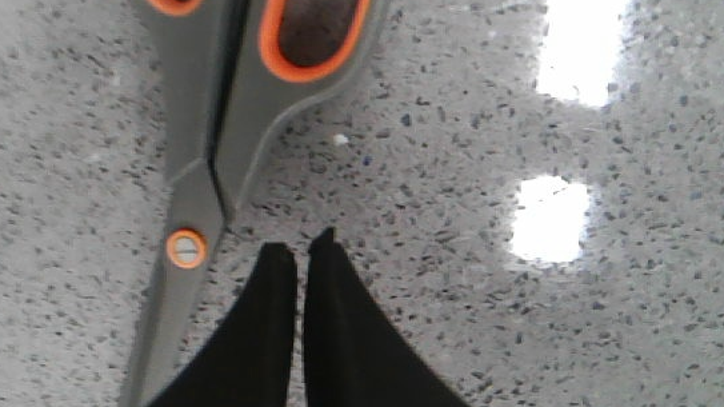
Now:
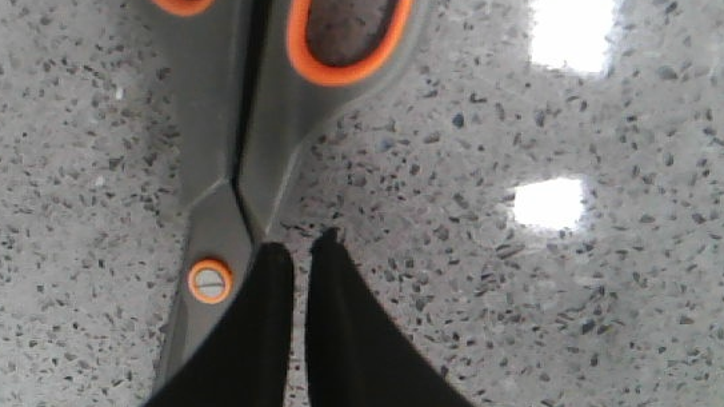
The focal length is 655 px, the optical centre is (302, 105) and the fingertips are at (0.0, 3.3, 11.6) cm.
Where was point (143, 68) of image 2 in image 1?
[138, 60]
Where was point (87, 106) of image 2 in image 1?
[88, 90]
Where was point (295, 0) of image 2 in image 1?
[268, 6]
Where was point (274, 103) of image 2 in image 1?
[246, 95]
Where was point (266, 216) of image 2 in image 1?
[236, 195]
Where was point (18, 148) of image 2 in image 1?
[26, 124]
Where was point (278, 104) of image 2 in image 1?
[250, 97]
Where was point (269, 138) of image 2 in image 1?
[241, 126]
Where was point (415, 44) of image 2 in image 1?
[368, 51]
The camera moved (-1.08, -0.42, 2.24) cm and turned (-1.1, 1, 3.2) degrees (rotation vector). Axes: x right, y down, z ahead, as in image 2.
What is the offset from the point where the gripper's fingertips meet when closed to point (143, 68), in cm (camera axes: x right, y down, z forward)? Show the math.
Match in image 1: (138, 60)
Lens distortion: small
Corrected for the turn = (138, 60) rotated by (1.1, -1, -3.2) degrees = (123, 57)
Shift in x = 123 - 143 = -20 px
Pixels from centre = 123 - 302 = -179 px
Depth = (focal length · move right - pixels from centre · move ahead) / shift = (655 · (-1.08) - (-179) · 2.24) / (-20) = (-707.4 - (-400.96)) / (-20) = -306.44 / (-20) = 15.3 cm
Right of the camera = (x - centre x) · depth / focal length = (143 - 302) · 15.3 / 655 = -3.7 cm
Down from the camera = (y - centre y) · depth / focal length = (68 - 105) · 15.3 / 655 = -0.9 cm
From the fingertips = (right, down, depth) - fingertips = (-3.7, -0.9, 15.3) - (0.0, 3.3, 11.6) = (-3.7, -4.2, 3.7) cm
Between the fingers? no
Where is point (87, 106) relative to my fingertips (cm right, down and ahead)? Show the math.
Match in image 1: (88, 90)
Lens distortion: small
Corrected for the turn = (88, 90) rotated by (1.1, -1, -3.2) degrees = (74, 90)
Shift in y = 90 - 106 = -16 px
Pixels from centre = 90 - 105 = -15 px
Depth = (focal length · move down - pixels from centre · move ahead) / shift = (655 · (-0.42) - (-15) · 2.24) / (-16) = (-275.1 - (-33.6)) / (-16) = -241.5 / (-16) = 15.1 cm
Right of the camera = (x - centre x) · depth / focal length = (87 - 302) · 15.1 / 655 = -5.0 cm
Down from the camera = (y - centre y) · depth / focal length = (106 - 105) · 15.1 / 655 = 0.0 cm
From the fingertips = (right, down, depth) - fingertips = (-5.0, 0.0, 15.1) - (0.0, 3.3, 11.6) = (-5.0, -3.3, 3.5) cm
Between the fingers? no
